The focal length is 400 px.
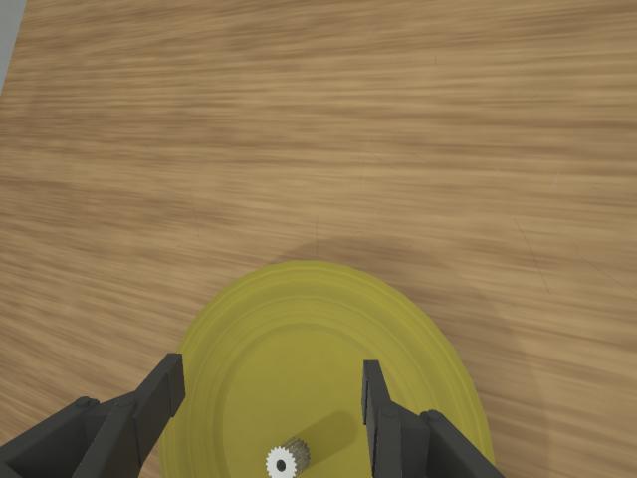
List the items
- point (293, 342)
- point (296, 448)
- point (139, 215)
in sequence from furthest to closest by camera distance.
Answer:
point (139, 215), point (293, 342), point (296, 448)

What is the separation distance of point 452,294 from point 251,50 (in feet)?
0.924

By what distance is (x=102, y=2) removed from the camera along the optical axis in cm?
47.8

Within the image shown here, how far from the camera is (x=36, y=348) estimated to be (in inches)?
16.58

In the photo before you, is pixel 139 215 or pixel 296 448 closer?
pixel 296 448

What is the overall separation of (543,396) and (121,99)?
0.469 metres

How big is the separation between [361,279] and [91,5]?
489mm

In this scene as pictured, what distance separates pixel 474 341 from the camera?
25.3cm

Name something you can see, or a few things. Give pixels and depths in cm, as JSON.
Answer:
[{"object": "plate", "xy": [307, 373], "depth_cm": 29.1}, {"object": "gear", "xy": [289, 459], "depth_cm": 26.2}]

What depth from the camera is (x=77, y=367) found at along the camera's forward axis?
39.2 cm

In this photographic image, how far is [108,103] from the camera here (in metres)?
0.441

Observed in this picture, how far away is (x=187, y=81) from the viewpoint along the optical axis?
15.62 inches

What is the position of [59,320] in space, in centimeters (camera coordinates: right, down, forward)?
(-27.0, 8.5, 41.4)

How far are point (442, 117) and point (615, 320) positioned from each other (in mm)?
167

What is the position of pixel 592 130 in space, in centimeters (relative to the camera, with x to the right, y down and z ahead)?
(17.0, -6.7, 24.6)

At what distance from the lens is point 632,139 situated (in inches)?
9.34

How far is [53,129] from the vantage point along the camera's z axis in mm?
474

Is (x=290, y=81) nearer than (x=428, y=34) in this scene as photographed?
No
